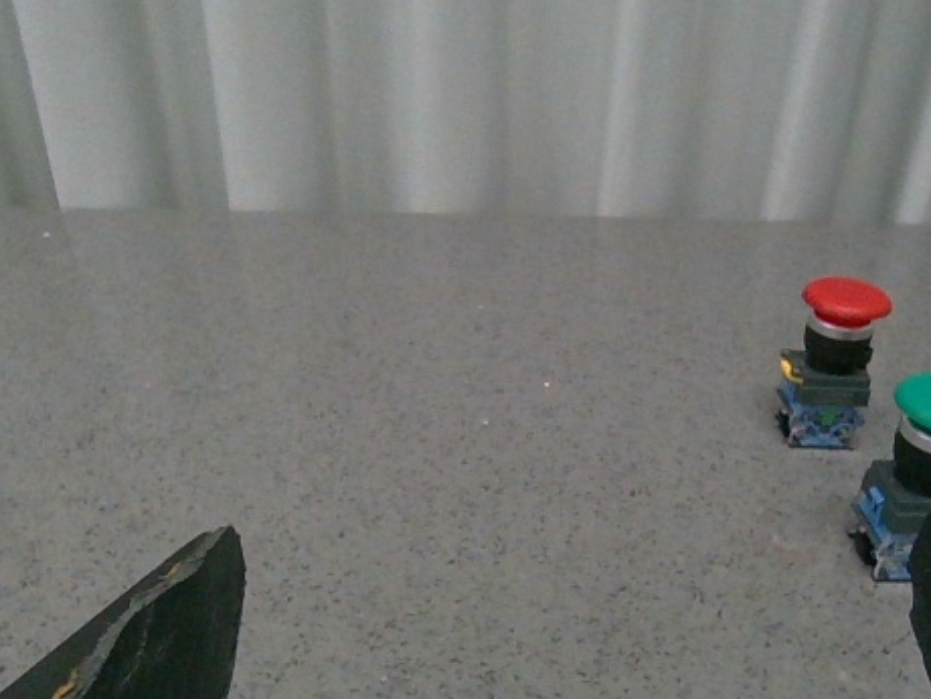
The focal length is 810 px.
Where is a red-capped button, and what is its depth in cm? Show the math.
Pixel: (847, 302)
Edges: (808, 303), (891, 303)
Size in the image = 891 − 808 = 83 px
True size ≈ 3.6 cm
Distance from the camera = focal length × true size / size in the image = 810 × 3.6 / 83 = 35.1 cm
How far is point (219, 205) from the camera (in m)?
0.708
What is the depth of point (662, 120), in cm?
66.1
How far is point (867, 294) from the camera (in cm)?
36.2
